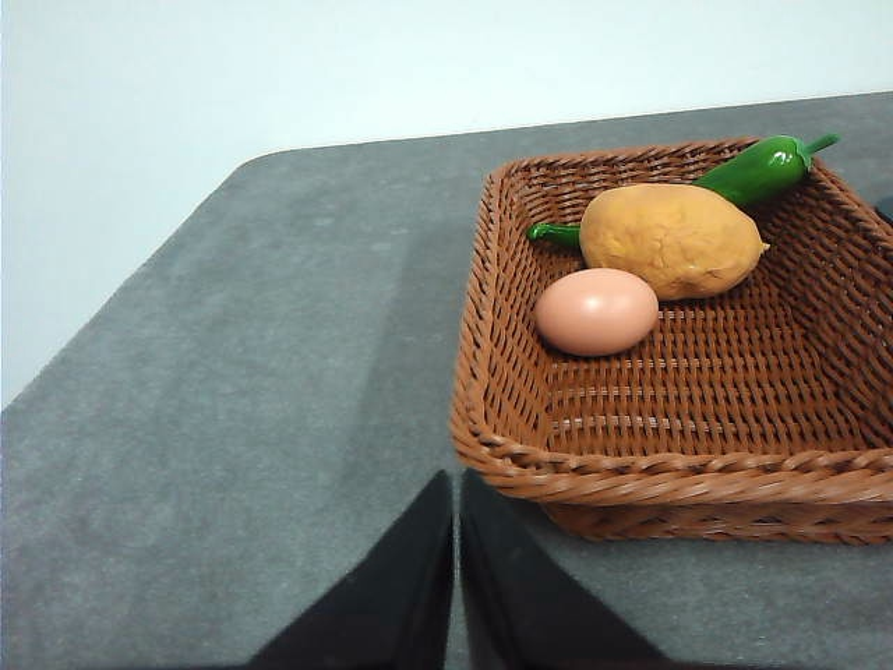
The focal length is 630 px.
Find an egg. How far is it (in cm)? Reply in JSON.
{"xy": [599, 311], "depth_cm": 29.6}
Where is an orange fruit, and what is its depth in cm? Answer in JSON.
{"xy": [670, 242], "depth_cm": 31.8}
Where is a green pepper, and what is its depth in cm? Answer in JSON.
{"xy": [754, 170], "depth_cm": 35.8}
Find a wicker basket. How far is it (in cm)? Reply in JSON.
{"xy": [503, 420], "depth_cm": 24.0}
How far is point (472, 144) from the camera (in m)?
0.670
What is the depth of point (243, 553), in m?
0.256
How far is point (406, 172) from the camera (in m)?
0.622
